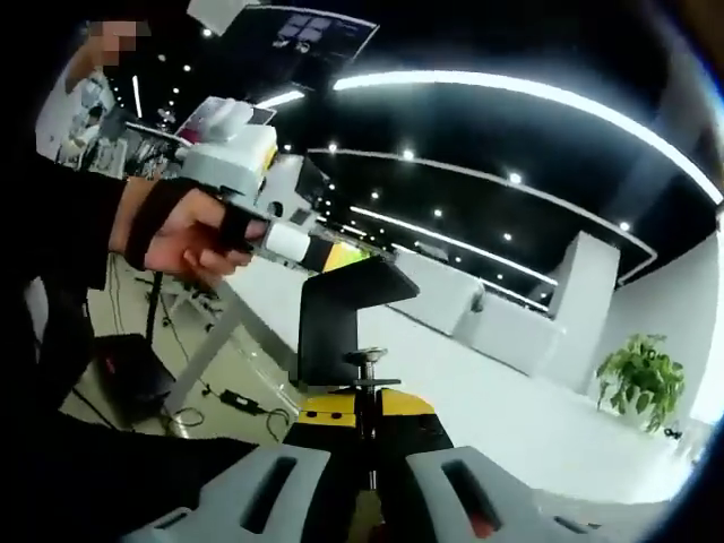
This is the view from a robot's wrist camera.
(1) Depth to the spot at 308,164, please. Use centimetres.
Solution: Approx. 194.0 cm
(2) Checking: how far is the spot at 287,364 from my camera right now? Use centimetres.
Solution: Approx. 18.2 cm
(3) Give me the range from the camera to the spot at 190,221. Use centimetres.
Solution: Approx. 13.4 cm
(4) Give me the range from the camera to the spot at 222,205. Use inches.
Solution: Approx. 5.6 in
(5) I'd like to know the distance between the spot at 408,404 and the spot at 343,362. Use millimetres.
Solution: Approx. 44 mm
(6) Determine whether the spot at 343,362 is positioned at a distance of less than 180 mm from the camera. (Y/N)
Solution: Y
